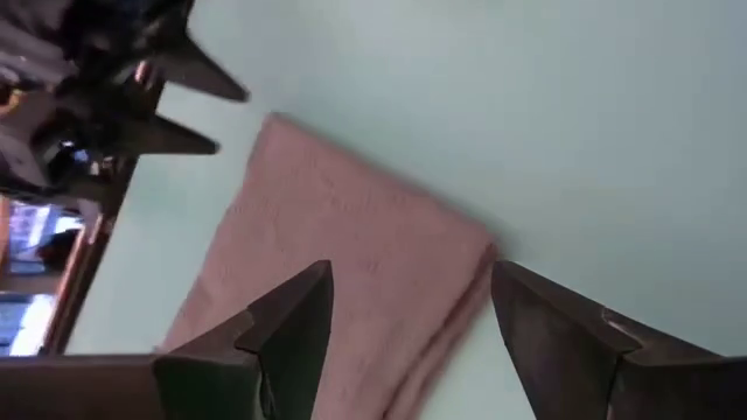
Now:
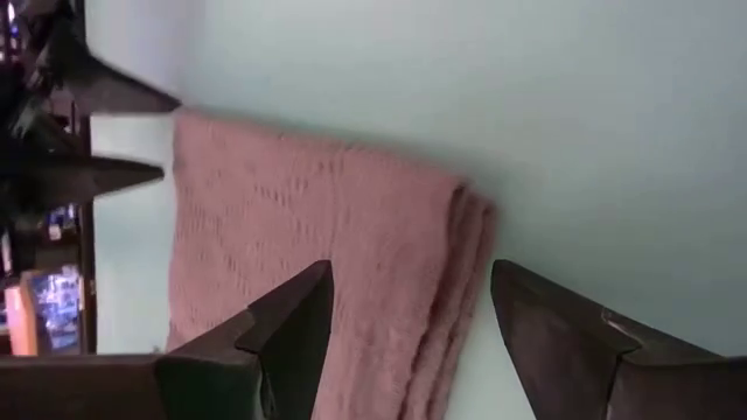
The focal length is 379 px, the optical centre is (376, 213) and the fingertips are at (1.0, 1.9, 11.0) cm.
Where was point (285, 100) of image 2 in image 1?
[370, 142]
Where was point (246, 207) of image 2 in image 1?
[315, 212]
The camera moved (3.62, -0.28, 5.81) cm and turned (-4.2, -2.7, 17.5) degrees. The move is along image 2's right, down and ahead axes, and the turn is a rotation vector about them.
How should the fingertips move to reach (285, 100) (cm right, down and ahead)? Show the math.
In image 1: (370, 142)
Lens distortion: small
Corrected for the turn = (370, 142) rotated by (4.2, 2.7, -17.5) degrees = (362, 116)
Disparity in x = 362 - 285 = 77 px
Pixels from centre = 362 - 376 = -14 px
Depth = (focal length * move right - pixels from centre * move ahead) / disparity = (379 * 3.62 - (-14) * 5.81) / 77 = (1371.98 - (-81.34)) / 77 = 1453.32 / 77 = 18.9 cm
Right of the camera = (x - centre x) * depth / focal length = (285 - 376) * 18.9 / 379 = -4.5 cm
Down from the camera = (y - centre y) * depth / focal length = (100 - 213) * 18.9 / 379 = -5.6 cm
From the fingertips = (right, down, depth) - fingertips = (-4.5, -5.6, 18.9) - (1.0, 1.9, 11.0) = (-5.5, -7.5, 7.9) cm
Would closing now pinch that exact spot? no
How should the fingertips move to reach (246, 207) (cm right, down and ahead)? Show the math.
In image 1: (315, 212)
Lens distortion: small
Corrected for the turn = (315, 212) rotated by (4.2, 2.7, -17.5) degrees = (331, 200)
Disparity in x = 331 - 246 = 85 px
Pixels from centre = 331 - 376 = -45 px
Depth = (focal length * move right - pixels from centre * move ahead) / disparity = (379 * 3.62 - (-45) * 5.81) / 85 = (1371.98 - (-261.45)) / 85 = 1633.43 / 85 = 19.2 cm
Right of the camera = (x - centre x) * depth / focal length = (246 - 376) * 19.2 / 379 = -6.6 cm
Down from the camera = (y - centre y) * depth / focal length = (207 - 213) * 19.2 / 379 = -0.3 cm
From the fingertips = (right, down, depth) - fingertips = (-6.6, -0.3, 19.2) - (1.0, 1.9, 11.0) = (-7.6, -2.2, 8.2) cm
Would closing now pinch that exact spot? no
